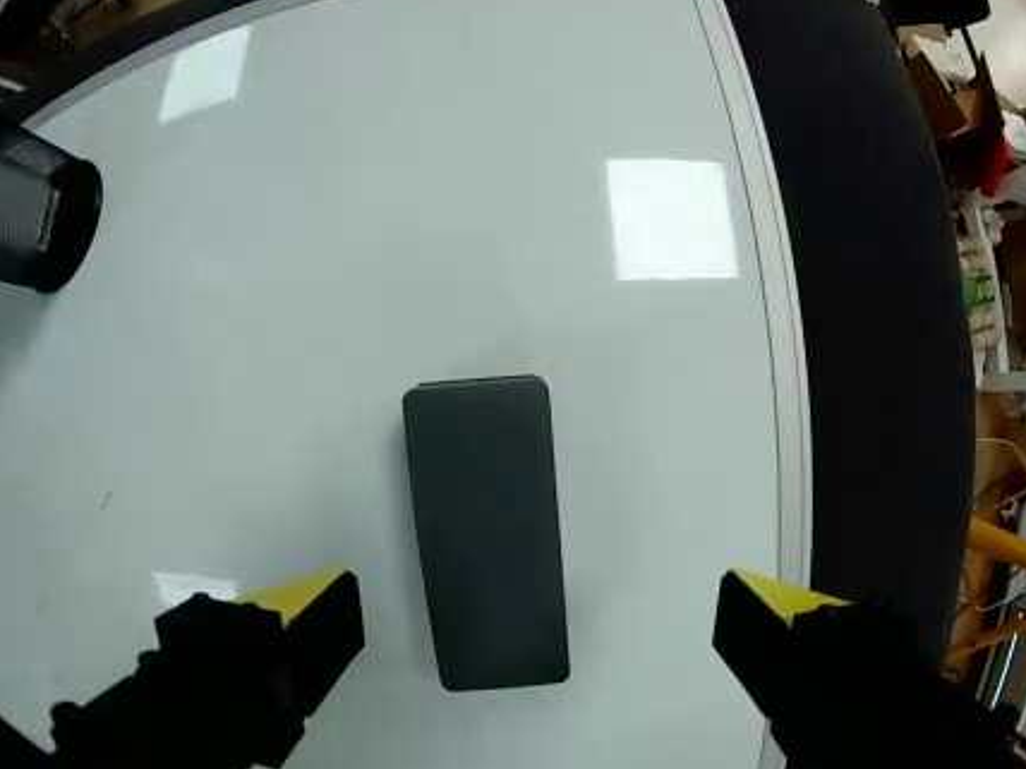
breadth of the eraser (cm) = 5
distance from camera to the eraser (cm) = 16
